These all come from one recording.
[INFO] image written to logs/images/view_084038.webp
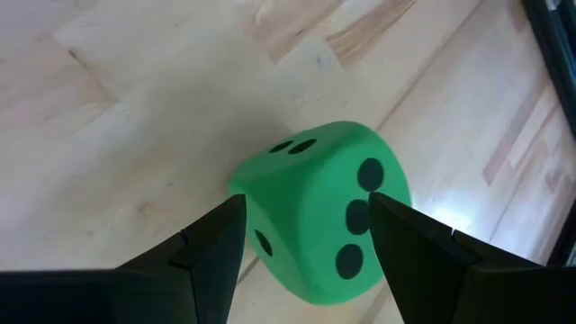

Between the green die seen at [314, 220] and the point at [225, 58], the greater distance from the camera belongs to the point at [225, 58].
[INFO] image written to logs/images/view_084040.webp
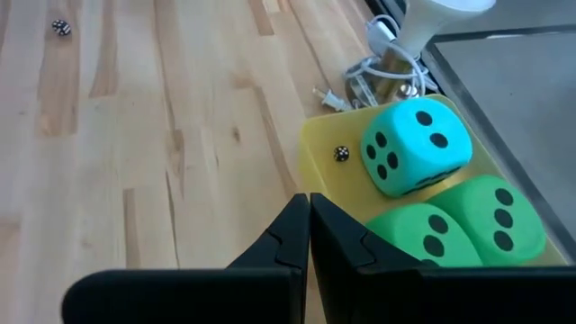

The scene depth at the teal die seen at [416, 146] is 0.276 meters.
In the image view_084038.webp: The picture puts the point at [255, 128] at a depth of 0.203 meters.
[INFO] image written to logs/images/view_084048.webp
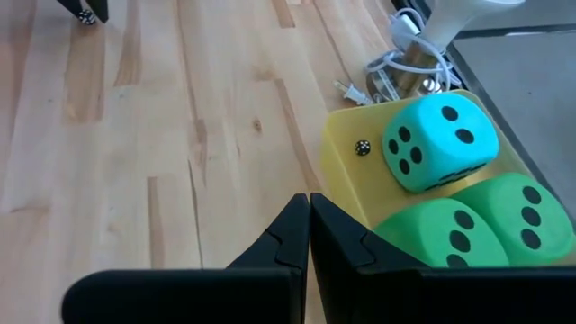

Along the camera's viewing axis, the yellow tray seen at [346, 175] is 0.259 meters out.
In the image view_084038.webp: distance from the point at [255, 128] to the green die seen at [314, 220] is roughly 0.094 meters
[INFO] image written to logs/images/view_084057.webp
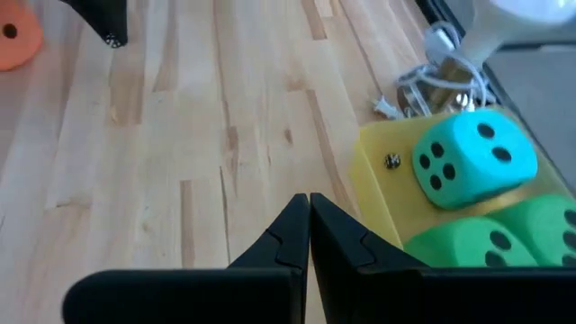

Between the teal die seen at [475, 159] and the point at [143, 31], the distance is 0.451 meters.
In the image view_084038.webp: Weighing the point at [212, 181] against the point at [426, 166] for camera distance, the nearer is the point at [212, 181].
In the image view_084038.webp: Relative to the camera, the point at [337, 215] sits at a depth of 0.136 meters.
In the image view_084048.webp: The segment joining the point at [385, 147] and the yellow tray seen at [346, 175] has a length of 0.101 meters.
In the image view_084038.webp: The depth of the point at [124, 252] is 0.169 meters.
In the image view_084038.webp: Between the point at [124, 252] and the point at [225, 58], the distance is 0.133 meters.
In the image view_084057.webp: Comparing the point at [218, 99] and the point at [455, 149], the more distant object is the point at [218, 99].
